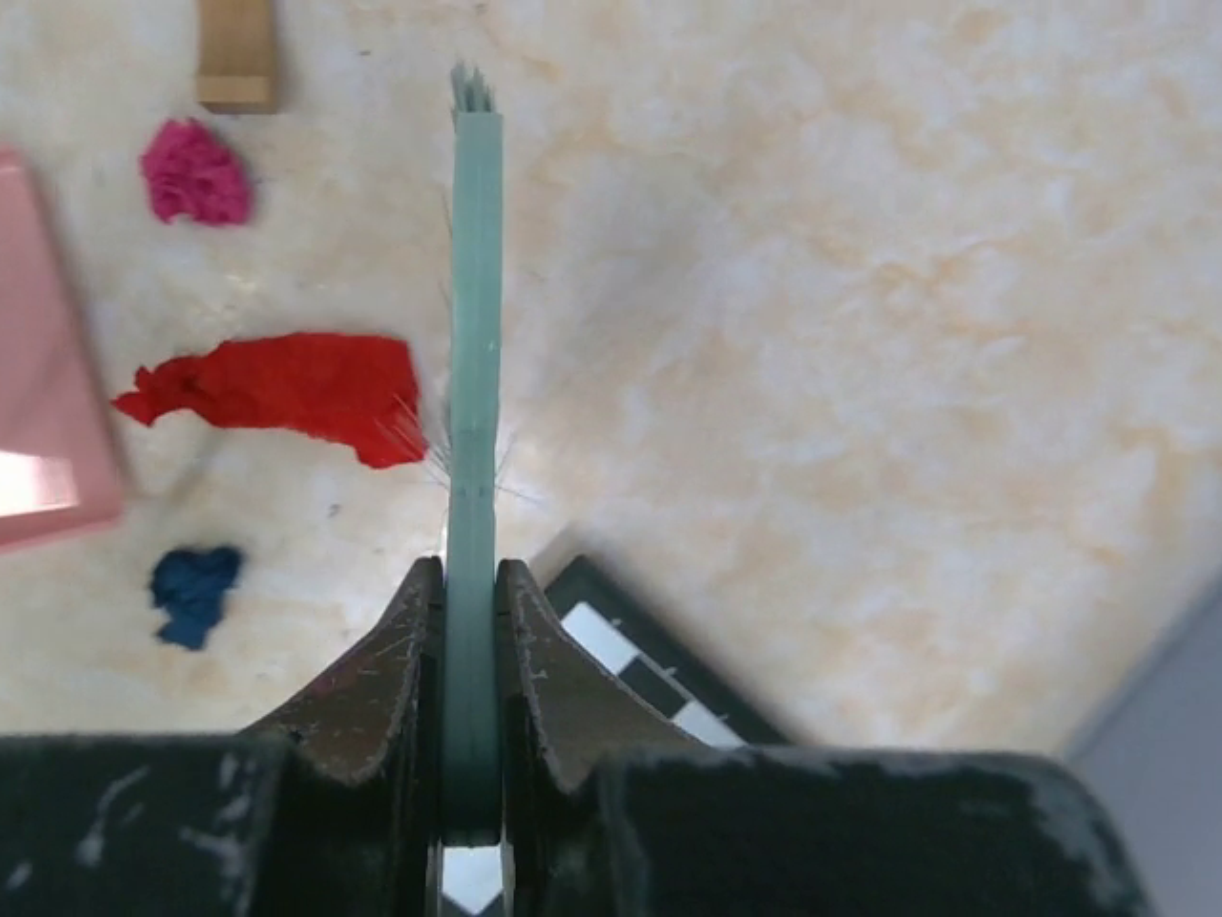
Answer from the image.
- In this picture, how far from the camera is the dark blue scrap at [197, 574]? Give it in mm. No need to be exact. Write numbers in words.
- three hundred forty-one millimetres
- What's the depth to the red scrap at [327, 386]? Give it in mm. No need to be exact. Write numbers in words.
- three hundred thirty-three millimetres
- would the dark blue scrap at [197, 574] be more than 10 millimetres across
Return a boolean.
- true
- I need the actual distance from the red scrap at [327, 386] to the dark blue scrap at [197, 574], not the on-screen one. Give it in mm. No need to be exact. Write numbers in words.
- ninety-five millimetres
